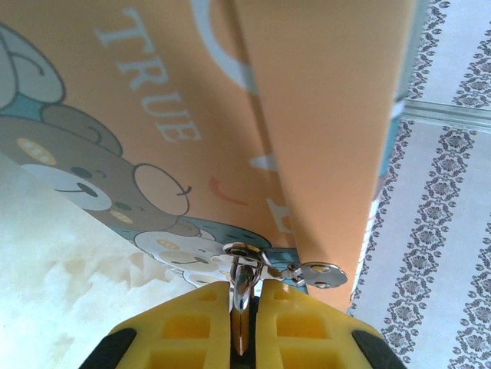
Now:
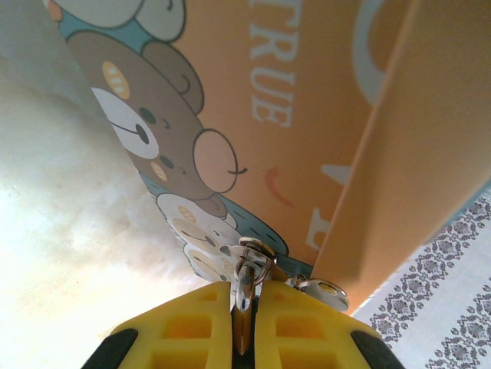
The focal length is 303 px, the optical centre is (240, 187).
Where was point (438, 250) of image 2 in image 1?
[435, 195]
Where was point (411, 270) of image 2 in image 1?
[417, 223]
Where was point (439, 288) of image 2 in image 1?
[449, 231]
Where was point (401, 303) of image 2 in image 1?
[419, 258]
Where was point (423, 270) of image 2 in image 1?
[428, 218]
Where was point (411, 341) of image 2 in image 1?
[442, 292]
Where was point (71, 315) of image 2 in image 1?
out of view
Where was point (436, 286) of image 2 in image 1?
[446, 229]
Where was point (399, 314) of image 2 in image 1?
[421, 270]
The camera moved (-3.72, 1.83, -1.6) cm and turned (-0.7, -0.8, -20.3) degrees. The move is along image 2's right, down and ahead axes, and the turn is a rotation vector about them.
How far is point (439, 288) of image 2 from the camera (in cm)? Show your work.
Match in image 1: (449, 231)
Lens distortion: small
Corrected for the turn = (449, 231) rotated by (0.7, 0.8, 20.3) degrees = (427, 299)
Shift in x = 427 − 439 = -12 px
Pixels from centre = 427 − 240 = 187 px
Depth = (focal length × move right − pixels from centre × move ahead) ÷ shift = (303 × (-3.72) − 187 × (-1.6)) ÷ (-12) = (-1127.16 − (-299.2)) ÷ (-12) = -827.96 ÷ (-12) = 69.0 cm
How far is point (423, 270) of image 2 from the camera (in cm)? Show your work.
Match in image 1: (428, 218)
Lens distortion: small
Corrected for the turn = (428, 218) rotated by (0.7, 0.8, 20.3) degrees = (411, 279)
Shift in x = 411 − 423 = -12 px
Pixels from centre = 411 − 240 = 171 px
Depth = (focal length × move right − pixels from centre × move ahead) ÷ shift = (303 × (-3.72) − 171 × (-1.6)) ÷ (-12) = (-1127.16 − (-273.6)) ÷ (-12) = -853.56 ÷ (-12) = 71.1 cm
